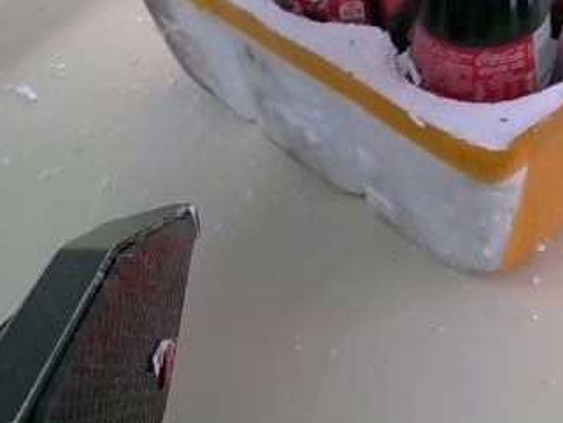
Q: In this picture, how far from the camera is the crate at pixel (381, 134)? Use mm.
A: 249 mm.
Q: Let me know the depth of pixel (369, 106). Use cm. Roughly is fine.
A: Around 24 cm.
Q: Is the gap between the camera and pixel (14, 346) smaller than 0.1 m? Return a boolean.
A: true
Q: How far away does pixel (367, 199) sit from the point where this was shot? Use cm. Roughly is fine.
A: Around 33 cm.
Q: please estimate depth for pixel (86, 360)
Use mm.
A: Depth: 67 mm.
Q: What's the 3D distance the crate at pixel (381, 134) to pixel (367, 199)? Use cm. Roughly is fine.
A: Just about 9 cm.
